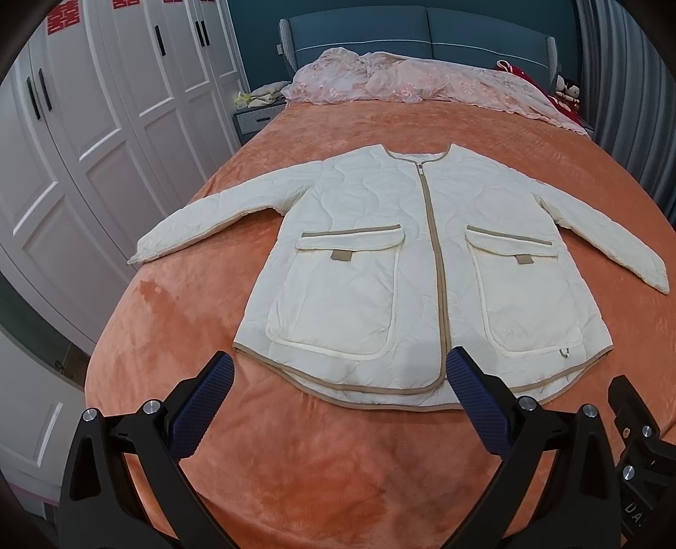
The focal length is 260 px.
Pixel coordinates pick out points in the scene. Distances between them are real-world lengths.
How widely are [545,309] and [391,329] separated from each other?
0.211 meters

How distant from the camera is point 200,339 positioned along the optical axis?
33.0 centimetres

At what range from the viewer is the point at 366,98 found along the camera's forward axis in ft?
3.617

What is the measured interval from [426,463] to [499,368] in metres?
0.126

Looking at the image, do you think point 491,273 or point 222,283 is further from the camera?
point 222,283

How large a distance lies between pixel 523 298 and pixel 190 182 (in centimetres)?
160.6

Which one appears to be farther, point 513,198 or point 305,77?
point 305,77

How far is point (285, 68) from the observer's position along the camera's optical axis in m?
1.459

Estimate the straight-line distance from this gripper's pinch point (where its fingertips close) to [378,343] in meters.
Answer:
0.159

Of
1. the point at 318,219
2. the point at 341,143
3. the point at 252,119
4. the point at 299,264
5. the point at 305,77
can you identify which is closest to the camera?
the point at 299,264

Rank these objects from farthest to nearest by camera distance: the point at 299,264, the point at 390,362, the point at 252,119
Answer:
the point at 252,119 → the point at 299,264 → the point at 390,362

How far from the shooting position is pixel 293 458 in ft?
0.711

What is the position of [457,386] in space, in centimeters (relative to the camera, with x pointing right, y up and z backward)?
(5.1, -4.7, -9.4)

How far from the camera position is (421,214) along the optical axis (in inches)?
16.40

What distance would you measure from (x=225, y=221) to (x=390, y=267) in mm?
325

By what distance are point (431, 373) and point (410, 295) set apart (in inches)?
4.07

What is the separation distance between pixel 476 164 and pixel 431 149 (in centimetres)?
16.9

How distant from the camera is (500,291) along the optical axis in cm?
28.7

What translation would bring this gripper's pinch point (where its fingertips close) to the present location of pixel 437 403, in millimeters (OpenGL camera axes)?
(101, -95, -94)

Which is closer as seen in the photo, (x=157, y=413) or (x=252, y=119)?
(x=157, y=413)

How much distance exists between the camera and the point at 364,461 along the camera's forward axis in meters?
0.209

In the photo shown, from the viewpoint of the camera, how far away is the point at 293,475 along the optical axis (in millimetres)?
203

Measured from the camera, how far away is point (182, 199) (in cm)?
124.4

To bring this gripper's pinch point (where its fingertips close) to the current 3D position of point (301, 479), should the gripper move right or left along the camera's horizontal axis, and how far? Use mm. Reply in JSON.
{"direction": "left", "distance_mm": 35}

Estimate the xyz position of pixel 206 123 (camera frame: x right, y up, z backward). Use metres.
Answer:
(-0.850, 0.979, -1.327)

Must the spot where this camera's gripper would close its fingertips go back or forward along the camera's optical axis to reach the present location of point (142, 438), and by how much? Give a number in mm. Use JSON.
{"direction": "back", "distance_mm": 83}

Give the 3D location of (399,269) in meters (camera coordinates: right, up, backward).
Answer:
(0.083, 0.006, -0.340)
